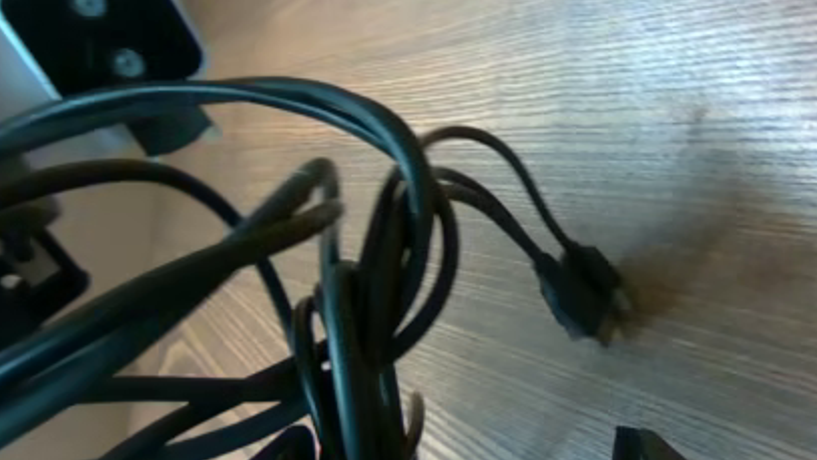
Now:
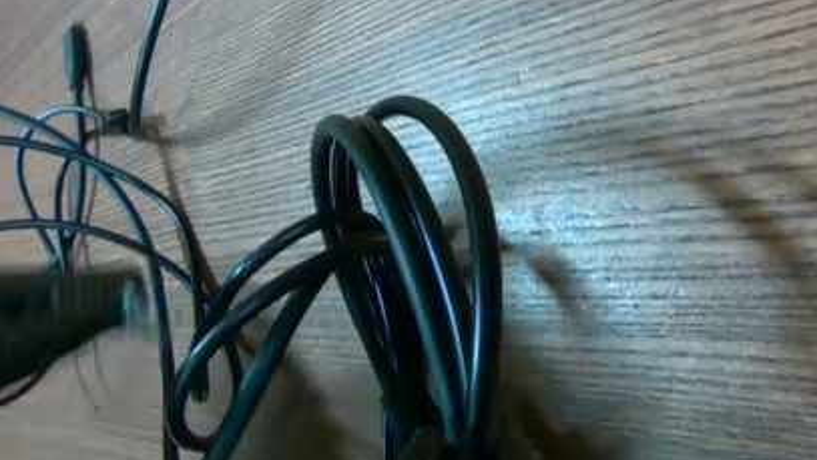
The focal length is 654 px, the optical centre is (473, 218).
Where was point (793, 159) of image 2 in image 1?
out of view
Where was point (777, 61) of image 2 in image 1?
out of view
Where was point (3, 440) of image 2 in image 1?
[301, 265]
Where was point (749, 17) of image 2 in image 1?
out of view
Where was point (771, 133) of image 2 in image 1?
out of view
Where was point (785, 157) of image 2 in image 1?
out of view
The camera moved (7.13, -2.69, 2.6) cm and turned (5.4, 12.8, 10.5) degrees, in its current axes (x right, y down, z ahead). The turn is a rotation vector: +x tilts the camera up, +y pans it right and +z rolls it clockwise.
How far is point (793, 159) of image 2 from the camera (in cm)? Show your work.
In image 1: out of view, so can't triangulate
Estimated depth: about 10.8 cm
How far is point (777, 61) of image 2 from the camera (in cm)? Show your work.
In image 1: out of view, so can't triangulate
Estimated depth: about 11.1 cm
